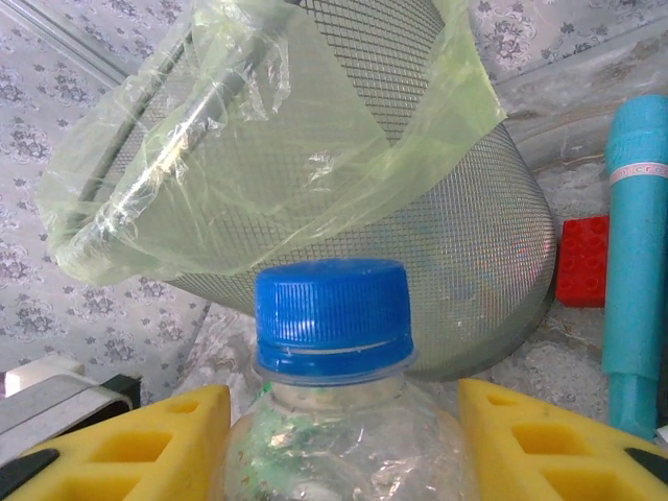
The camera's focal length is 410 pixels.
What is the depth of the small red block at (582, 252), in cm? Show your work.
Physical span ≈ 6.6 cm
Edges: (579, 307), (585, 217)
Span in the image = sqrt((585 - 579)^2 + (307 - 217)^2) = 90 px
Distance from the camera = focal length * physical span / span in the image = 410 * 6.6 / 90 = 30.1 cm
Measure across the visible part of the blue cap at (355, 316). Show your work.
Physical span ≈ 3.1 cm
Edges: (255, 321), (411, 314)
Span in the image = sqrt((411 - 255)^2 + (321 - 314)^2) = 156 px
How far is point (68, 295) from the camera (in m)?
0.628
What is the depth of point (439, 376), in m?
0.326
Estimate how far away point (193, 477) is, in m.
0.073
